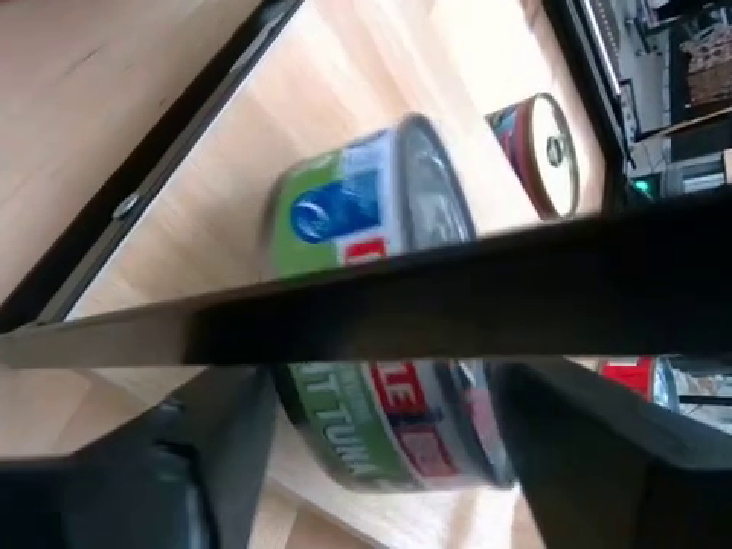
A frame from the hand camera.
Whether the can seen at <531, 128> is to the gripper's right. Answer yes or no.
Yes.

Is the can seen at <531, 128> still farther away than 40 cm along the line the tool tip is pointing? Answer yes or no.
No.

Along the hand's up/down axis, how far is the can seen at <531, 128> from the gripper's pointing line, in cm? Tell me briefly.
3.3 cm up in the tool frame.

